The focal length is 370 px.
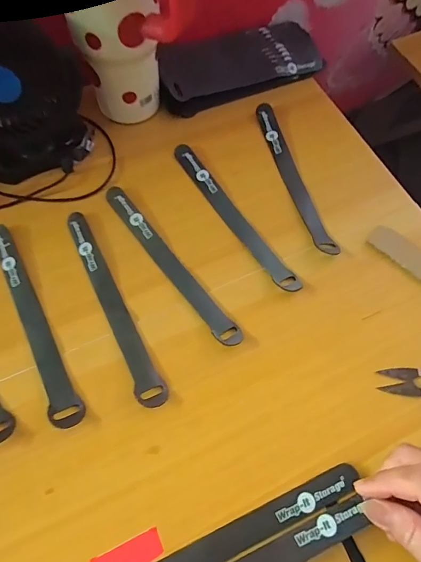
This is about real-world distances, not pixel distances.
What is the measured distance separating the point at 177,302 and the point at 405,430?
8.49 inches

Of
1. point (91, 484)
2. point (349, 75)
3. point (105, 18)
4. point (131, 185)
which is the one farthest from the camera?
point (349, 75)

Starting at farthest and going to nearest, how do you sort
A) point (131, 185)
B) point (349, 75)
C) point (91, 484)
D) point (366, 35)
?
point (349, 75)
point (366, 35)
point (131, 185)
point (91, 484)

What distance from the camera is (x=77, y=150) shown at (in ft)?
1.263

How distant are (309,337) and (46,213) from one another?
275mm

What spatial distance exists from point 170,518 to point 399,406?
0.653 ft

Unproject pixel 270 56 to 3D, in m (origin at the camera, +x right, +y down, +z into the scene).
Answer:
(0.072, -0.268, 0.445)

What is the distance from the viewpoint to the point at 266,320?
1.072 ft

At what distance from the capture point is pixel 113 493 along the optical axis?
27.3 cm

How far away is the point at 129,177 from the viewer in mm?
381

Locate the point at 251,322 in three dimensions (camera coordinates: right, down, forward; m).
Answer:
(0.036, 0.036, 0.326)

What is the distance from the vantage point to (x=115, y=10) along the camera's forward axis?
0.308 meters

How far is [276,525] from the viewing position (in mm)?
267

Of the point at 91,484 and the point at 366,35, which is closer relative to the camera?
the point at 91,484

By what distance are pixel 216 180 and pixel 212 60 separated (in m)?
0.160

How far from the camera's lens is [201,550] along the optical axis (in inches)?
10.36

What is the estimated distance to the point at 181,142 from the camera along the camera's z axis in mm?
402

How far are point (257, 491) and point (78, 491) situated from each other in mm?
131

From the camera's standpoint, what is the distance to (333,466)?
0.283m

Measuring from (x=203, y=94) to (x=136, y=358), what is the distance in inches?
11.89

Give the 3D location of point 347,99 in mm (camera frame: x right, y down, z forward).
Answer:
(240, -317, 654)

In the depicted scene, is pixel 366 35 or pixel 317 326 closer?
pixel 317 326

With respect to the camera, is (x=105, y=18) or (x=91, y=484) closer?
(x=91, y=484)
